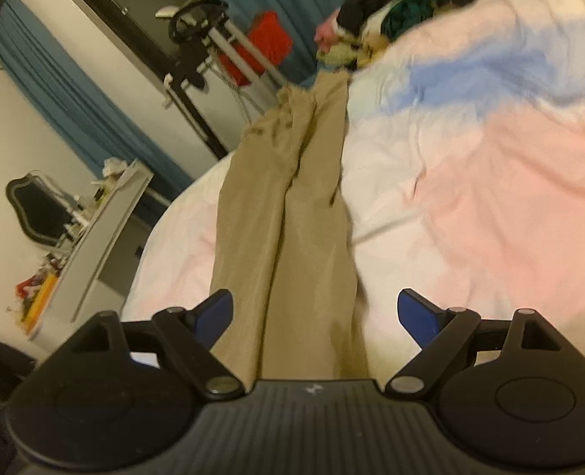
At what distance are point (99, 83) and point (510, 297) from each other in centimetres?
215.0

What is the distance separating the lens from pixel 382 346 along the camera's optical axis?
208 millimetres

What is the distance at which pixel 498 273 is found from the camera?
0.579 feet

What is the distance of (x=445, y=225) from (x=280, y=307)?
160 millimetres

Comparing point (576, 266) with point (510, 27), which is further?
point (510, 27)

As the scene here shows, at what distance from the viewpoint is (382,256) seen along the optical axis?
25.4 cm

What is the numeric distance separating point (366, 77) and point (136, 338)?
0.514 metres

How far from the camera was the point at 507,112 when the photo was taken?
241mm

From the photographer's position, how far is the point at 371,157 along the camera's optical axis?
1.120ft

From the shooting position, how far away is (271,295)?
30.3cm

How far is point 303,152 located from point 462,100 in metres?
0.223

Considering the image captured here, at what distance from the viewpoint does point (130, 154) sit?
1790mm

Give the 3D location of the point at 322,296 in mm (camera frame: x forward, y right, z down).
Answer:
(256, 24, 48)

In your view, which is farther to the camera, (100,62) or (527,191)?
(100,62)

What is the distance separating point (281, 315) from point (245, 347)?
45 mm

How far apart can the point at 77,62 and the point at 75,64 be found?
22 mm

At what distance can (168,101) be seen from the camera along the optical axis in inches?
63.67

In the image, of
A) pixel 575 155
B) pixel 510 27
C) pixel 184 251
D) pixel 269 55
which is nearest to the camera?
pixel 575 155

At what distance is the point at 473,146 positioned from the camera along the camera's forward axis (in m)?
0.252

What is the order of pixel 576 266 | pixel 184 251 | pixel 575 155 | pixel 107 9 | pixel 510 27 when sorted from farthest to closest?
pixel 107 9 → pixel 184 251 → pixel 510 27 → pixel 575 155 → pixel 576 266

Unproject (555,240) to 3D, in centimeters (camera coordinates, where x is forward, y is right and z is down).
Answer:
(15.6, 17.3, 0.4)

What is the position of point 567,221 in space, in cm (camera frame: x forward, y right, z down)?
(15.5, 18.6, -0.8)

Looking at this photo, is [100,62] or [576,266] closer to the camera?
[576,266]
